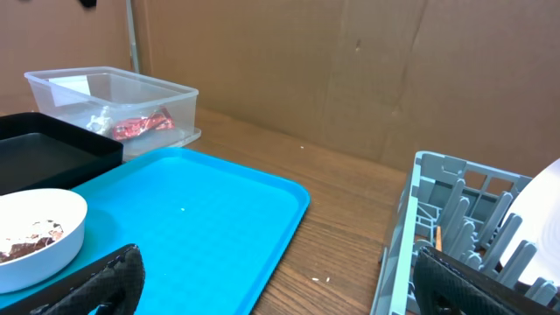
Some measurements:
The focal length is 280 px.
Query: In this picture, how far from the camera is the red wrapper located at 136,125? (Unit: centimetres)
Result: 47.6 cm.
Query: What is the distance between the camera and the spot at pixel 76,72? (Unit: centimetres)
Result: 65.3 cm.
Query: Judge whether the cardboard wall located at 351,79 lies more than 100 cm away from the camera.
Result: No.
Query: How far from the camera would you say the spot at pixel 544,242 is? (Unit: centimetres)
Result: 28.3 cm.
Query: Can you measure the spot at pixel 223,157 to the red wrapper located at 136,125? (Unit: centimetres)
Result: 16.7 cm.
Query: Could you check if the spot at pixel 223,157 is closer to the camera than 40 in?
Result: Yes.
